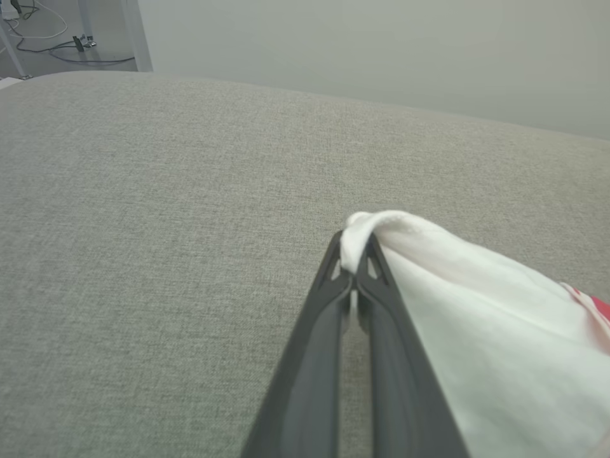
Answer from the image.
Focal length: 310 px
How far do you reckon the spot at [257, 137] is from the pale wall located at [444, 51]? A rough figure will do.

43 centimeters

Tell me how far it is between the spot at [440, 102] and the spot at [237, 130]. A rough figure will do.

46 centimeters

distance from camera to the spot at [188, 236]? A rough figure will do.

19 centimeters

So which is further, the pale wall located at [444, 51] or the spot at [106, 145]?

The pale wall located at [444, 51]

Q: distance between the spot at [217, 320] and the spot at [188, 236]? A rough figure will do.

6 centimeters

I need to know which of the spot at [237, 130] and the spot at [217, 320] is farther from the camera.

The spot at [237, 130]

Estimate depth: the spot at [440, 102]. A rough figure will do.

56 centimeters

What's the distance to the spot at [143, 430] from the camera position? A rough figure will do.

13 centimeters

